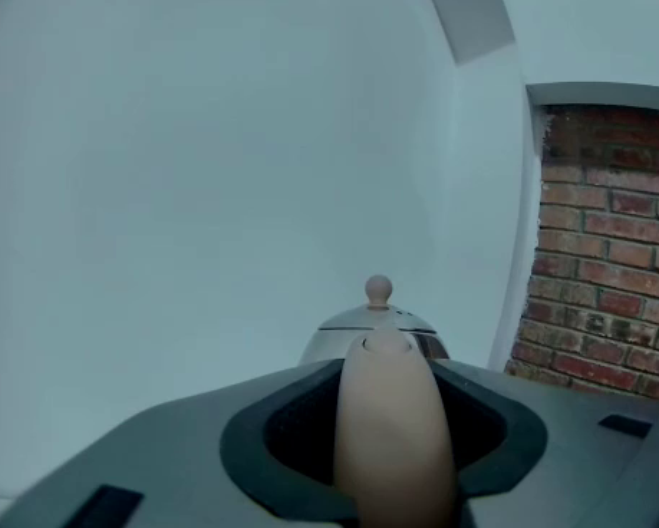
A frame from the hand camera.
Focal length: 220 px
> Please verify whether the lens is less than 26 centimeters from the surface at 454,296.
no
> Tell me how much more distant the surface at 306,174 is than the surface at 415,399.
12.5 centimeters
> What is the distance between the camera and the surface at 412,122?
26.4 centimeters
> Estimate how far from the lens the surface at 183,329 is.
15.8 centimeters
